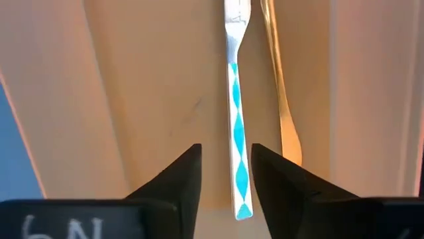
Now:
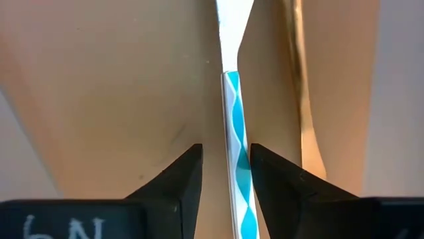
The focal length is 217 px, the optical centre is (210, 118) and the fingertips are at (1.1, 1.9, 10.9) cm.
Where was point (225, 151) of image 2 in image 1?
[227, 118]
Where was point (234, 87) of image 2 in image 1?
[234, 73]
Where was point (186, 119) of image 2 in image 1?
[202, 93]
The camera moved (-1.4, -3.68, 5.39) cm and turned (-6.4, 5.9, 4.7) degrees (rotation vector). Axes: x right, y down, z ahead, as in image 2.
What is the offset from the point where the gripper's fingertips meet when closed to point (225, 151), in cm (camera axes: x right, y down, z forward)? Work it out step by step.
Same point in image 1: (227, 118)
Lens distortion: small
With the camera's turn undone = (227, 118) rotated by (6.4, -5.9, -4.7) degrees = (204, 93)
Shift in y = 93 - 151 = -58 px
Pixels from centre = 93 - 118 = -25 px
Depth = (focal length * move down - pixels from centre * move ahead) / shift = (217 * (-3.68) - (-25) * 5.39) / (-58) = (-798.56 - (-134.75)) / (-58) = -663.81 / (-58) = 11.4 cm
Right of the camera = (x - centre x) * depth / focal length = (225 - 210) * 11.4 / 217 = 0.8 cm
Down from the camera = (y - centre y) * depth / focal length = (151 - 118) * 11.4 / 217 = 1.7 cm
Offset = (right, down, depth) - fingertips = (0.8, 1.7, 11.4) - (1.1, 1.9, 10.9) = (-0.3, -0.2, 0.5) cm
Between the fingers? maybe
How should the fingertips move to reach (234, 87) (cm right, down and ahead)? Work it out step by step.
Same point in image 1: (234, 73)
Lens distortion: small
With the camera's turn undone = (234, 73) rotated by (6.4, -5.9, -4.7) degrees = (207, 46)
Shift in y = 46 - 87 = -41 px
Pixels from centre = 46 - 118 = -72 px
Depth = (focal length * move down - pixels from centre * move ahead) / shift = (217 * (-3.68) - (-72) * 5.39) / (-41) = (-798.56 - (-388.08)) / (-41) = -410.48 / (-41) = 10.0 cm
Right of the camera = (x - centre x) * depth / focal length = (234 - 210) * 10.0 / 217 = 1.1 cm
Down from the camera = (y - centre y) * depth / focal length = (87 - 118) * 10.0 / 217 = -1.4 cm
Offset = (right, down, depth) - fingertips = (1.1, -1.4, 10.0) - (1.1, 1.9, 10.9) = (0.0, -3.3, -0.9) cm
Between the fingers? no
